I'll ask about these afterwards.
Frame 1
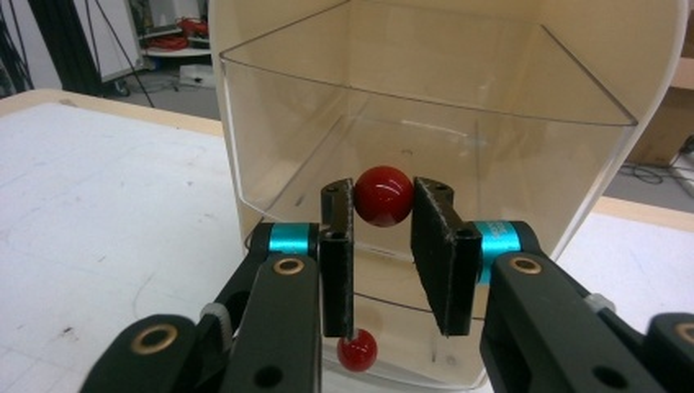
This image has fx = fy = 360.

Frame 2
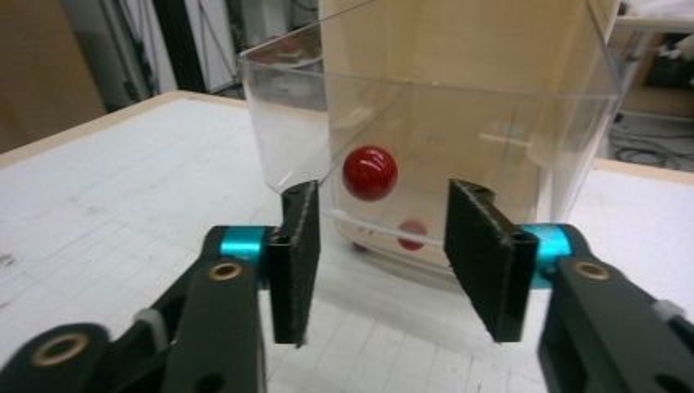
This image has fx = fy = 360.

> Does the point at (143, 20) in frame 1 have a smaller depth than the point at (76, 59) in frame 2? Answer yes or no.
no
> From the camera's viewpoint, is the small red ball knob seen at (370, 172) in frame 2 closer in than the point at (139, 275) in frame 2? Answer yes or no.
yes
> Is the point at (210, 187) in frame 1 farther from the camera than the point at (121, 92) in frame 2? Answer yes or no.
no
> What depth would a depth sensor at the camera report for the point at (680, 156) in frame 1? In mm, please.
1722 millimeters
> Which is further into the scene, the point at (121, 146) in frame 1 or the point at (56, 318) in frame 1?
the point at (121, 146) in frame 1
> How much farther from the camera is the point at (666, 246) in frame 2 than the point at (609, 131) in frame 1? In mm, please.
170 millimeters
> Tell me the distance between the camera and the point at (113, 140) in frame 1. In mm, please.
387 millimeters
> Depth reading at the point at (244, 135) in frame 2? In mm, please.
455 millimeters
